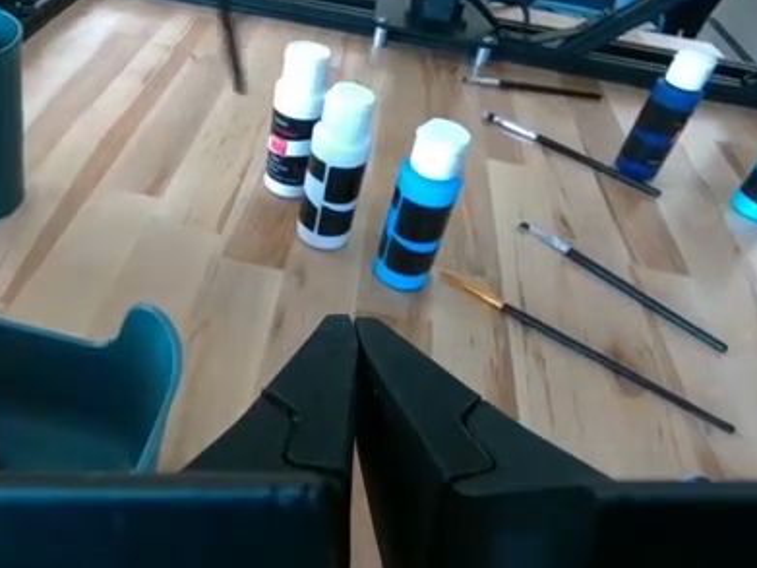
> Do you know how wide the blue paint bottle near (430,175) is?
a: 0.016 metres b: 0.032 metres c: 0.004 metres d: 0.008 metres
b
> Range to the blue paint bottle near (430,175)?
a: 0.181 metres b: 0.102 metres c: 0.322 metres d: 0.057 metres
c
